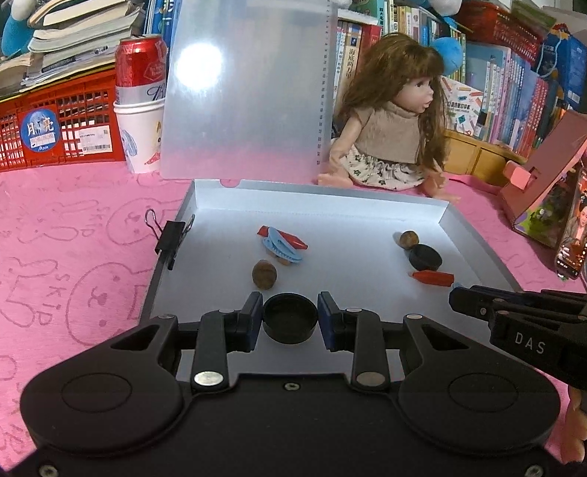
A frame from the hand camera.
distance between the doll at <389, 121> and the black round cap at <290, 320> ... 312 mm.
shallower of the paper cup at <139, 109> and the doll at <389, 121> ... The paper cup.
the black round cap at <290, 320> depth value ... 155 mm.
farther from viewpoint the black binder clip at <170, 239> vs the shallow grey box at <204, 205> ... The shallow grey box.
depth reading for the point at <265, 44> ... 304 mm.
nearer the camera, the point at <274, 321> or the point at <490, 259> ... The point at <274, 321>.
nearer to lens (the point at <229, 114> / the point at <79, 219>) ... The point at <79, 219>.
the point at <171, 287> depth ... 182 mm.
